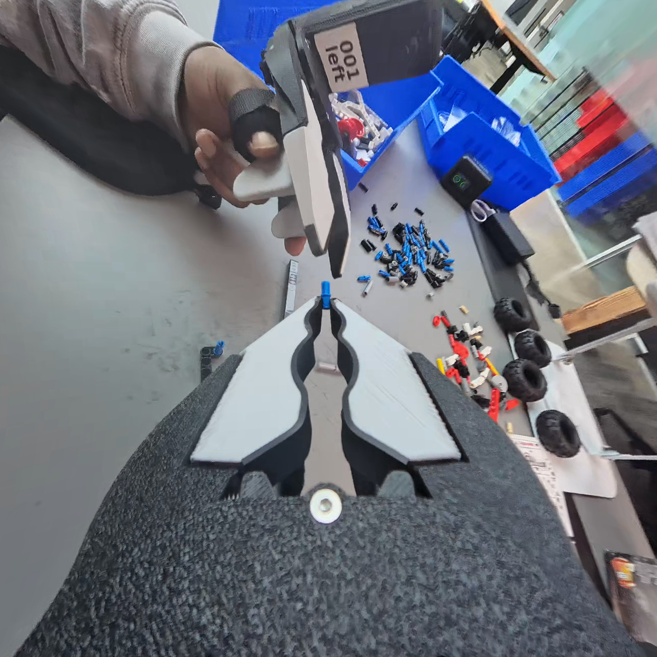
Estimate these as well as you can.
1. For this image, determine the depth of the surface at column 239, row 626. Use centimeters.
3.9 centimeters
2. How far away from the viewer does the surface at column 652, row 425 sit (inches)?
89.3 inches
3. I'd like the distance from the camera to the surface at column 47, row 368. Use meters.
0.163 meters
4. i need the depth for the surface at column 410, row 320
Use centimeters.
33.2 centimeters
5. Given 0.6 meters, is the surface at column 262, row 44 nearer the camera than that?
Yes
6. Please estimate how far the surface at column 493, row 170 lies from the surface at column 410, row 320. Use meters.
0.448 meters
